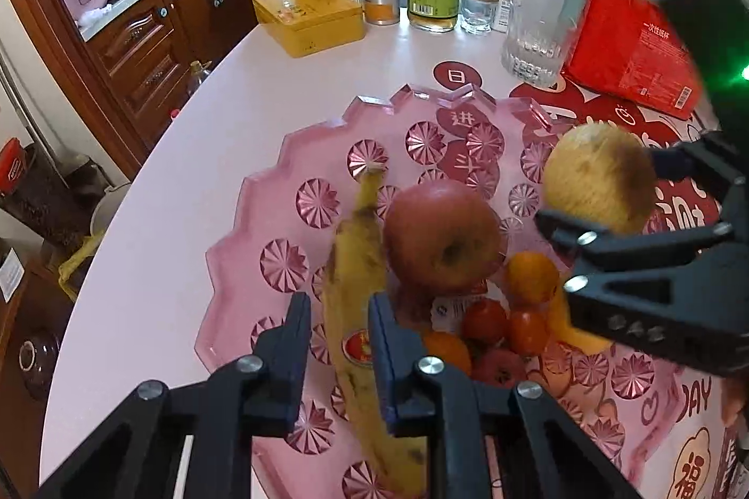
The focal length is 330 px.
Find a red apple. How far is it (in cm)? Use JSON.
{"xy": [441, 238], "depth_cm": 15.2}
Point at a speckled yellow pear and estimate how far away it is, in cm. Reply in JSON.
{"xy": [599, 179], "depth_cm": 10.9}
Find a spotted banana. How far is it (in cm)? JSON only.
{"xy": [354, 264], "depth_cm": 15.4}
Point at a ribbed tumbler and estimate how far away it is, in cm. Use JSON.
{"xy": [532, 52], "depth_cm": 28.4}
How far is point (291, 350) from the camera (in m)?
0.082
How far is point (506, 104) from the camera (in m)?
0.191
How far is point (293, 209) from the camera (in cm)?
17.9
